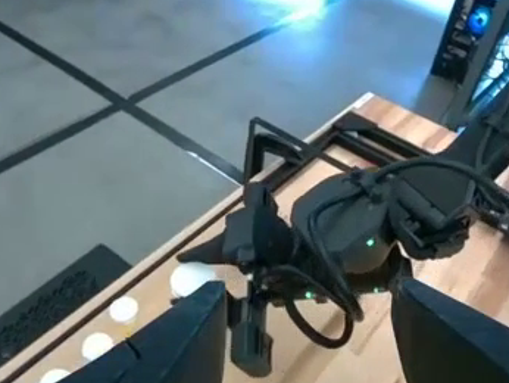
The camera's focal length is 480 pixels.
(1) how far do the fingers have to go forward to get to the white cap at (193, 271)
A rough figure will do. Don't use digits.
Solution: Thirty-three centimetres
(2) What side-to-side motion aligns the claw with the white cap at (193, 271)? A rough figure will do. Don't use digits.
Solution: Left by eight centimetres
